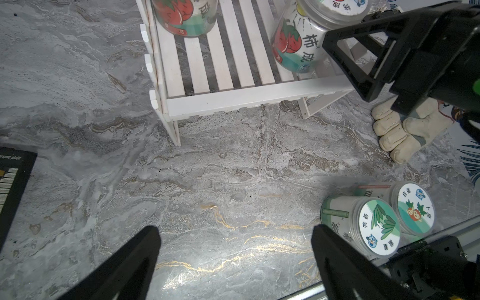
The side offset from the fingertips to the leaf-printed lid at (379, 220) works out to 228 mm to the right.
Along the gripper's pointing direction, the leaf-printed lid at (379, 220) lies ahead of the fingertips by 123 mm.
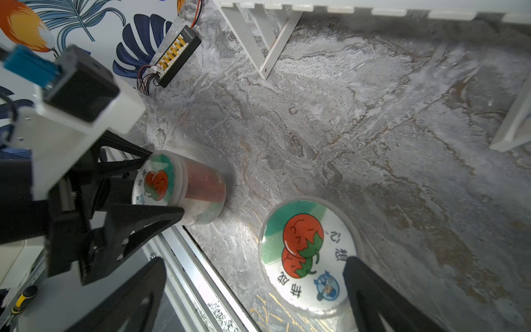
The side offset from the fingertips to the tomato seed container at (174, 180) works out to 93 mm to the left.
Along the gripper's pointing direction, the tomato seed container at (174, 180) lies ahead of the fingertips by 112 mm.
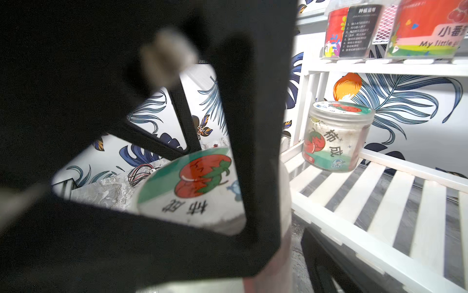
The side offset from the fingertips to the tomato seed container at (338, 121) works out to 155 mm to the right.
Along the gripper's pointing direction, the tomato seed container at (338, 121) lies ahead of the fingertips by 156 mm.
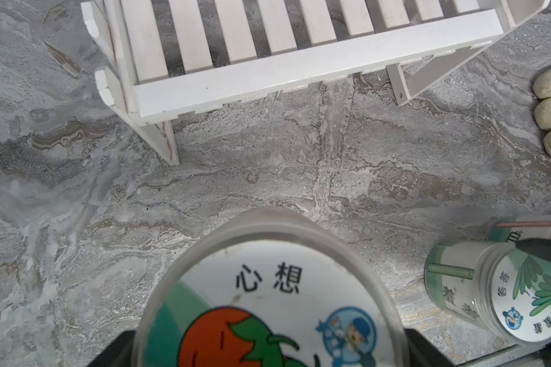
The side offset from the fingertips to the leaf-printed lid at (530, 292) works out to 232 mm to the right.
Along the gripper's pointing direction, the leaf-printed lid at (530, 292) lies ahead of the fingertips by 122 mm.
